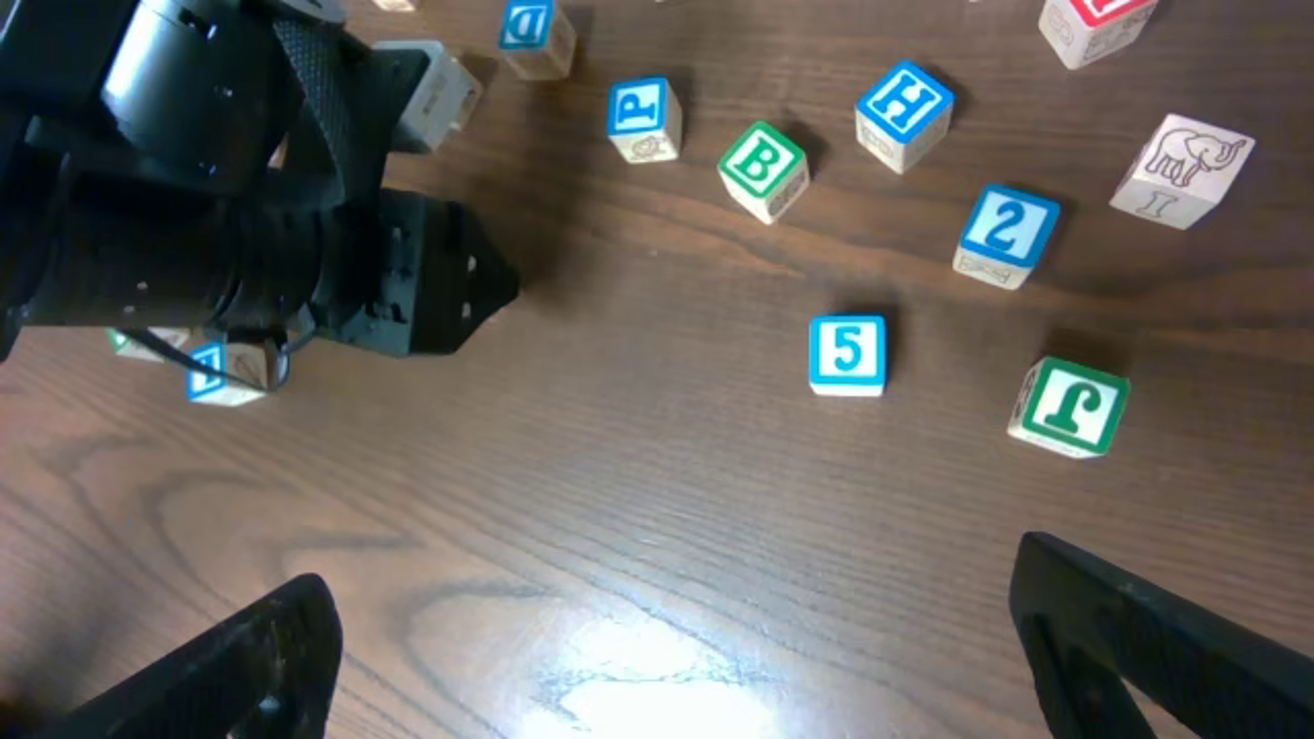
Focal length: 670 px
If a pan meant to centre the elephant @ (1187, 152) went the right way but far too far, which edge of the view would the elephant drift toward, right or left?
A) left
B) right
A
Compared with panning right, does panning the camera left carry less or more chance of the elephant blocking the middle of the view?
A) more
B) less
B
